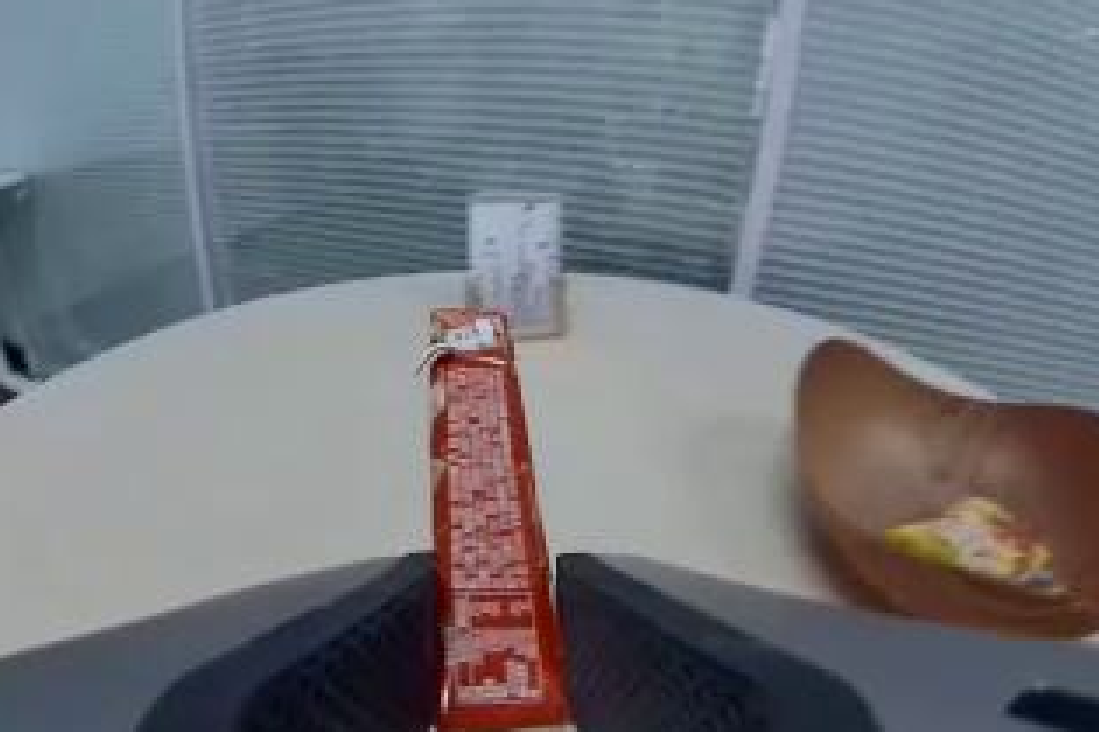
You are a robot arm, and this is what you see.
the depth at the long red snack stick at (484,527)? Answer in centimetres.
11.1 centimetres

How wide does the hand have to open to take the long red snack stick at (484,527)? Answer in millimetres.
23 millimetres

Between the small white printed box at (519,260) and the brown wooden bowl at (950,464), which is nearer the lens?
the brown wooden bowl

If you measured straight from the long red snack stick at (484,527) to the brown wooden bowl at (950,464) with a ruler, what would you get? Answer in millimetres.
389 millimetres

